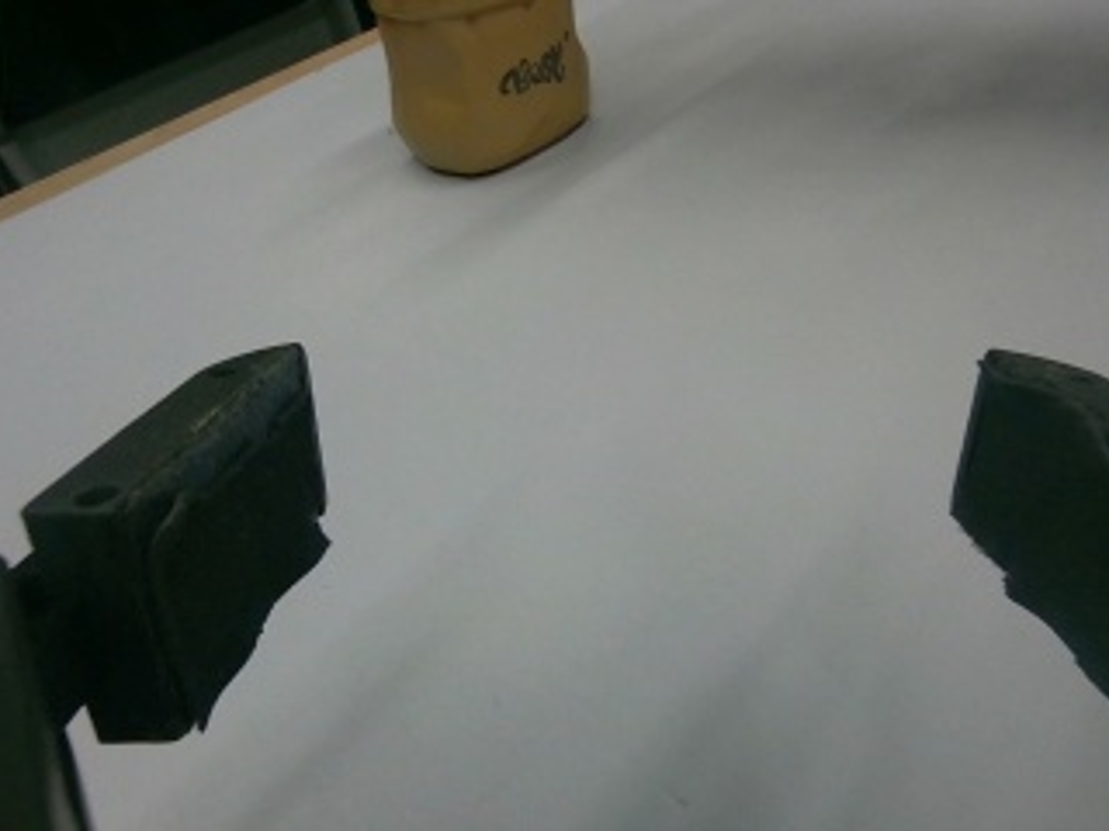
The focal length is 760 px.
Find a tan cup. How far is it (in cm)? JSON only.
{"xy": [486, 57], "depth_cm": 27.6}
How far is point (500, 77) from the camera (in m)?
0.282
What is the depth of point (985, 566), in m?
0.149
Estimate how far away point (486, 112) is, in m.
0.287
